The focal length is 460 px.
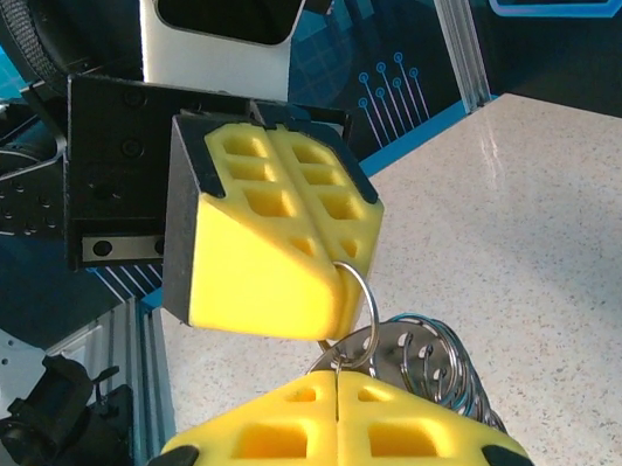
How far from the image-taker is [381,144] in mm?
856

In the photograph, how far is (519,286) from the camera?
18.45 inches

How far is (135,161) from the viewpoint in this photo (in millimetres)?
143

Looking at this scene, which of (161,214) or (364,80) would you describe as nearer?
(161,214)

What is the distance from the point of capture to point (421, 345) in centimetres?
10.9

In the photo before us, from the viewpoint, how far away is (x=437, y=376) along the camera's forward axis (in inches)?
4.19

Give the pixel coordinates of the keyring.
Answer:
[359, 306]

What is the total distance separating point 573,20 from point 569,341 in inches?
17.70

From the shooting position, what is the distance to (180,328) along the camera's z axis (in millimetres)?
675

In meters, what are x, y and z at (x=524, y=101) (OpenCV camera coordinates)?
(0.361, -0.223, 0.751)

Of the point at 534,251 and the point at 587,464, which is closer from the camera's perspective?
the point at 587,464

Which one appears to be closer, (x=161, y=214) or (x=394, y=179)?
(x=161, y=214)

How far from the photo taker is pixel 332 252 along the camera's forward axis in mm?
103

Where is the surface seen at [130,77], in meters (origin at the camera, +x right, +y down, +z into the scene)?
(-0.078, -0.068, 0.200)

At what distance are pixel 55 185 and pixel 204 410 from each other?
37.7cm

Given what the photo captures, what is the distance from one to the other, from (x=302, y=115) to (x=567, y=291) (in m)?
0.398

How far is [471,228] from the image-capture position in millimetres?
568

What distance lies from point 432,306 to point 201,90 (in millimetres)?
412
